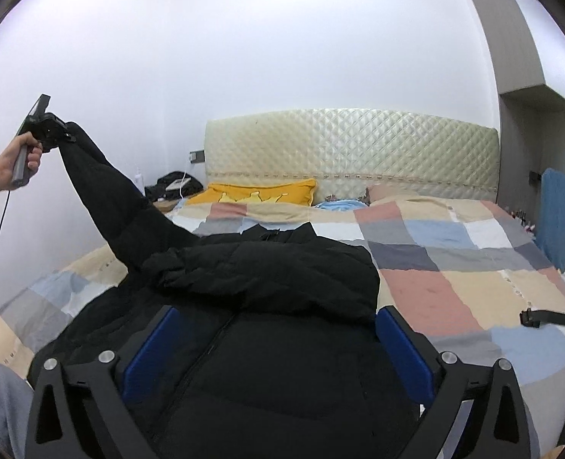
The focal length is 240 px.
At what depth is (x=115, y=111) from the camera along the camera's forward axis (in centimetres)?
109.3

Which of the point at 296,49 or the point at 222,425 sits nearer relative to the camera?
the point at 222,425

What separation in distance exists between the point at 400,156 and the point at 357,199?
1.080ft

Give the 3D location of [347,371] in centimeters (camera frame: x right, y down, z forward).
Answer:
(8.2, 17.6, 24.6)

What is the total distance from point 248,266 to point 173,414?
245mm

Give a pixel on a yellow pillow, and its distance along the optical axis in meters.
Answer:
(258, 192), 1.159 meters

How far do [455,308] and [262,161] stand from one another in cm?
115.8

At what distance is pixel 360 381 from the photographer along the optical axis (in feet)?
0.751

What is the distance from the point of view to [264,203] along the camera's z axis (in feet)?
3.181

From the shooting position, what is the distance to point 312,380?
9.16 inches

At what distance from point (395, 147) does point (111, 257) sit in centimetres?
132.8

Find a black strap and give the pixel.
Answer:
(548, 318)

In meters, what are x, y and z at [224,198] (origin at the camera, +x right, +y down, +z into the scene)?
(-0.277, -0.150, 1.095)

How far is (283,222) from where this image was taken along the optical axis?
2.990ft

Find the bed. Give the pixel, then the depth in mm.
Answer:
(471, 286), 436 mm

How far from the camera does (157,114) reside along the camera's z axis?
4.760ft

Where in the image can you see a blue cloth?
(557, 217)

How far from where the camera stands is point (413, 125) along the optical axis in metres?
0.969

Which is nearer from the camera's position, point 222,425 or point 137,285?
point 222,425

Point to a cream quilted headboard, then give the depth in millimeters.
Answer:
[349, 148], 1122 millimeters

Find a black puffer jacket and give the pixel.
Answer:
(265, 331)

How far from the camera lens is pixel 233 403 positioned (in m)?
0.194
